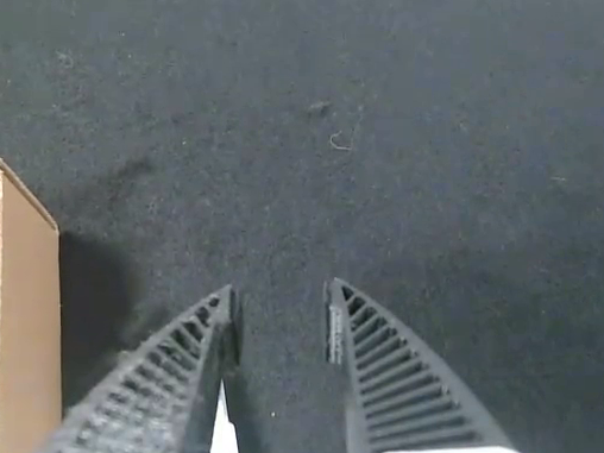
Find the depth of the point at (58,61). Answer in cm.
27.3
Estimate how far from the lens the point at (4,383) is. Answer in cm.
14.8
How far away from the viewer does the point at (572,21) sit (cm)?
27.2
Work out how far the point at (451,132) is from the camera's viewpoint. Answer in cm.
24.3
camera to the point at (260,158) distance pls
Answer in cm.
24.0
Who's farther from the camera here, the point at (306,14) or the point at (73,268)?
point at (306,14)
